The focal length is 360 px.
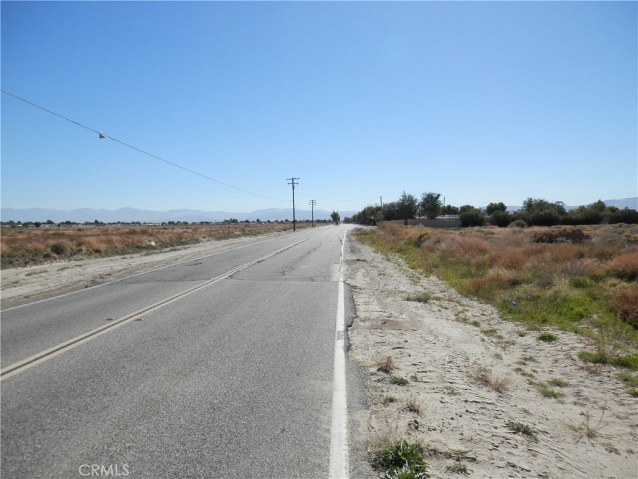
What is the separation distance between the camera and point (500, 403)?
4.14m

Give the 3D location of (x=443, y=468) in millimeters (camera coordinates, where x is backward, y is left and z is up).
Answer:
(-2996, -1038, -1898)

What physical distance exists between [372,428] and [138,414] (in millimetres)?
2454

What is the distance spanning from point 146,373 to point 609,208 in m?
83.4

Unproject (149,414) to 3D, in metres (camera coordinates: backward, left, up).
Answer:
(-3.80, 1.78, -1.84)

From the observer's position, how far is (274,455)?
312 cm

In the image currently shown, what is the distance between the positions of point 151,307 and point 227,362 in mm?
4171

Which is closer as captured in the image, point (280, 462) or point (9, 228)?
point (280, 462)

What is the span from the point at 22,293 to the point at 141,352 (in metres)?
8.91

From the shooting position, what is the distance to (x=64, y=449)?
325 centimetres

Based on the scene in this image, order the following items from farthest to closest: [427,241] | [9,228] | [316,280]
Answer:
[9,228], [427,241], [316,280]

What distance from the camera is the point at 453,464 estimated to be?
3.05 meters

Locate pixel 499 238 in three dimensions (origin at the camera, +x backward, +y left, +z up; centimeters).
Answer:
(-2659, -1331, 7)

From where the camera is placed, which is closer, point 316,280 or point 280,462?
point 280,462

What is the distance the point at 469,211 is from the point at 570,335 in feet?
242

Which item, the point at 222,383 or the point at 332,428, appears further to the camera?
the point at 222,383

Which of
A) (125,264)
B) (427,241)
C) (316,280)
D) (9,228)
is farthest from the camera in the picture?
(9,228)

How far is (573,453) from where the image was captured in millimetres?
3250

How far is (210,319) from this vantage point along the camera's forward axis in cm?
748

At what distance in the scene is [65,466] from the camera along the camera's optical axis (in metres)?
3.04

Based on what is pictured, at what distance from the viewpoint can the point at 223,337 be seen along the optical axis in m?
6.36

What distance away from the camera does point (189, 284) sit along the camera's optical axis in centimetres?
1173

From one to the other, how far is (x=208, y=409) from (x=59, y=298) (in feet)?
29.6
